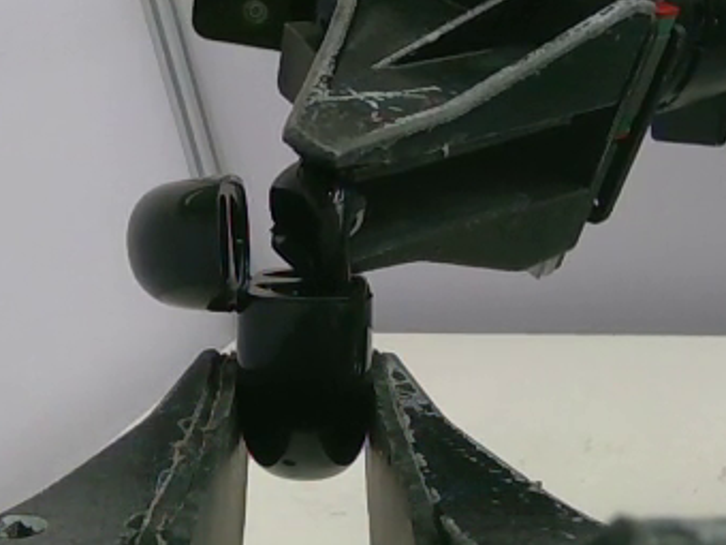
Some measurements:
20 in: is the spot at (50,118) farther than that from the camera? Yes
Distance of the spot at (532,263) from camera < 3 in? No
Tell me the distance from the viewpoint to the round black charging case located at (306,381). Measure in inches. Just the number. 4.6
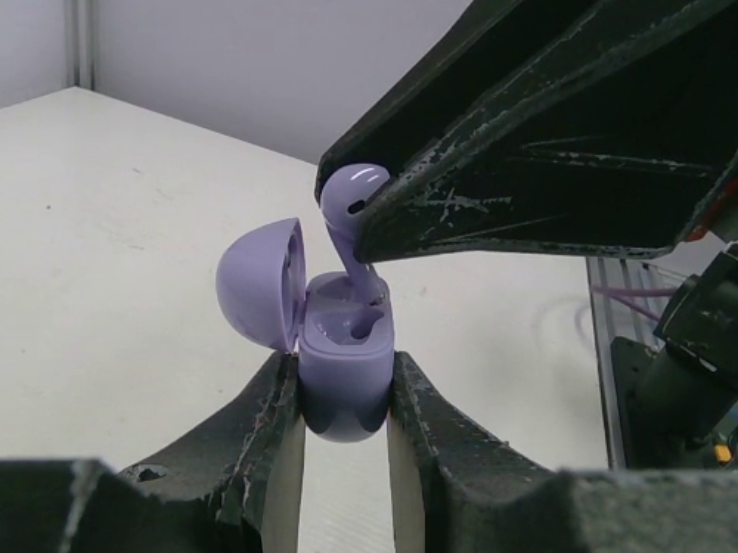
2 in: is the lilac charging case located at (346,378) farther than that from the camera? Yes
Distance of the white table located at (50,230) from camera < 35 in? Yes
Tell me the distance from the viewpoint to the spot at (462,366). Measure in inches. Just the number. 18.5
